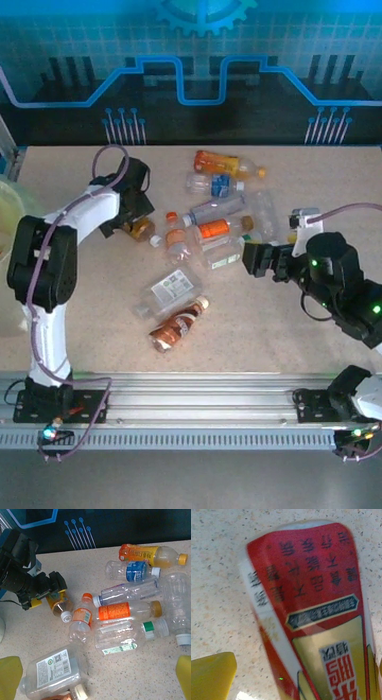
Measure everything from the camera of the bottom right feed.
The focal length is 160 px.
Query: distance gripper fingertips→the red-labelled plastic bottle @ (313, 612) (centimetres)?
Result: Roughly 3.7 centimeters.
